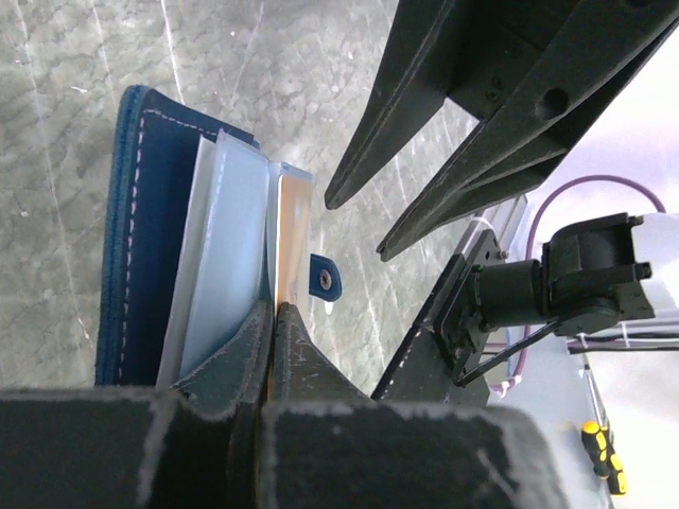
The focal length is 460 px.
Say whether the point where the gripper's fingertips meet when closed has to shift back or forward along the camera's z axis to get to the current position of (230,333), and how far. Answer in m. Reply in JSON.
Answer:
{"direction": "back", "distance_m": 0.030}

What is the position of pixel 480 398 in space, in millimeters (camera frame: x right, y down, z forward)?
(133, 137, 448)

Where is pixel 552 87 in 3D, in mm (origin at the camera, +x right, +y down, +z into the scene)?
(63, -49, 141)

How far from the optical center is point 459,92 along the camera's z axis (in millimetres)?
203

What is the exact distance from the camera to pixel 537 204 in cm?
71.0

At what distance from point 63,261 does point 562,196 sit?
2.213 ft

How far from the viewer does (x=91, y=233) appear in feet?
0.61

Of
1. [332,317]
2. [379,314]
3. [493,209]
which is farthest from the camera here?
[493,209]

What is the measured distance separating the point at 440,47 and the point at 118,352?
5.71 inches

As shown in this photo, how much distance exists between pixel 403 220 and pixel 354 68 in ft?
0.84

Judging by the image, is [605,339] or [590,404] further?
[590,404]

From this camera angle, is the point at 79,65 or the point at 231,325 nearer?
the point at 231,325

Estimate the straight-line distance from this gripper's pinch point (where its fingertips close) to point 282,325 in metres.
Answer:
0.03

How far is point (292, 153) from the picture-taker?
0.30 metres

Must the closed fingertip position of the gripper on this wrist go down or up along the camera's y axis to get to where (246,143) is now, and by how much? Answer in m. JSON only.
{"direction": "up", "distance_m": 0.049}

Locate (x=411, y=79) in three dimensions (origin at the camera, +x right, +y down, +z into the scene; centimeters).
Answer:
(2.5, -6.2, 16.5)

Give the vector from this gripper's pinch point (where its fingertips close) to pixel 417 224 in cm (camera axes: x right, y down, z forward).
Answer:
(4.8, -3.0, 2.7)

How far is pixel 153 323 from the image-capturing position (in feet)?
0.34

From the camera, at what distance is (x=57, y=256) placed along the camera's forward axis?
17.4 cm

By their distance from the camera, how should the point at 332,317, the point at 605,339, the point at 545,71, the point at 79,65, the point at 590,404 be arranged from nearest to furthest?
the point at 545,71 → the point at 79,65 → the point at 332,317 → the point at 605,339 → the point at 590,404

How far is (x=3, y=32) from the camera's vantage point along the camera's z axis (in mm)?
173

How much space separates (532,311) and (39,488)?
1.462ft

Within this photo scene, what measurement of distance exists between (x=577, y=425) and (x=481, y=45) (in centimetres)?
68.8

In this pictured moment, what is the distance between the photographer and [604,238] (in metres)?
0.39

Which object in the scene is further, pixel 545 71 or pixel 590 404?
pixel 590 404

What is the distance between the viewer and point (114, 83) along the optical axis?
0.681ft

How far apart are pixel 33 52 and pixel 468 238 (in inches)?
16.78
